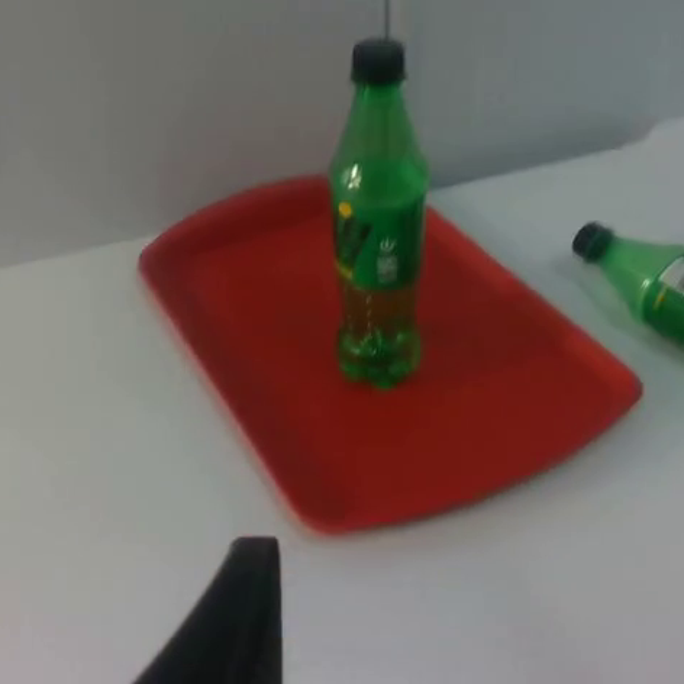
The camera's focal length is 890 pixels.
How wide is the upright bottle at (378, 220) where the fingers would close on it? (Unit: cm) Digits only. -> 5.5
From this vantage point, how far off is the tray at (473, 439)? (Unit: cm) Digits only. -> 58.2
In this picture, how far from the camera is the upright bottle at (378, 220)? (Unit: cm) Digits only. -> 52.0
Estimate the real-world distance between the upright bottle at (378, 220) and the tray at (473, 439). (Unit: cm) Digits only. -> 16.2
